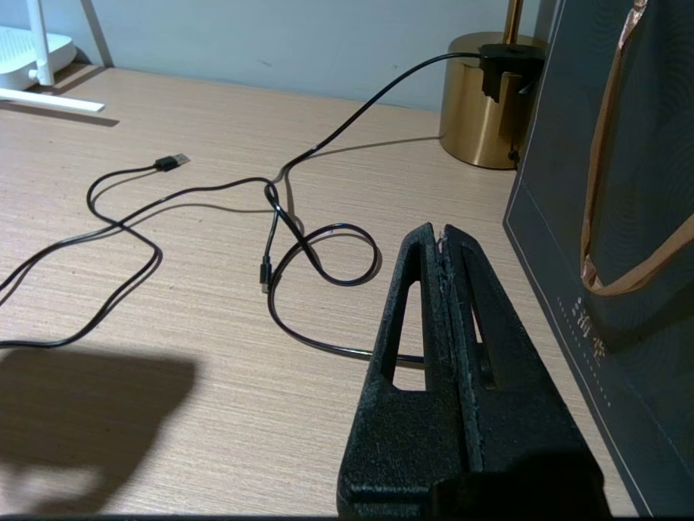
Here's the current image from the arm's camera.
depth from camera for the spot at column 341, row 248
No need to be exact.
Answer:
414 mm.
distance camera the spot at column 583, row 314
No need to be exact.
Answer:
304 mm.
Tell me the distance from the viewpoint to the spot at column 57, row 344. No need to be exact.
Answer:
348 mm.
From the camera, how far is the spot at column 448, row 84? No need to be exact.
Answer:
498 mm.
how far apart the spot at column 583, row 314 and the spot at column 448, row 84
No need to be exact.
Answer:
296 mm.
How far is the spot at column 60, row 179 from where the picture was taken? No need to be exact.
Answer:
491 mm.
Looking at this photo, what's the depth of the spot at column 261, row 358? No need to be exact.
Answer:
334 mm.
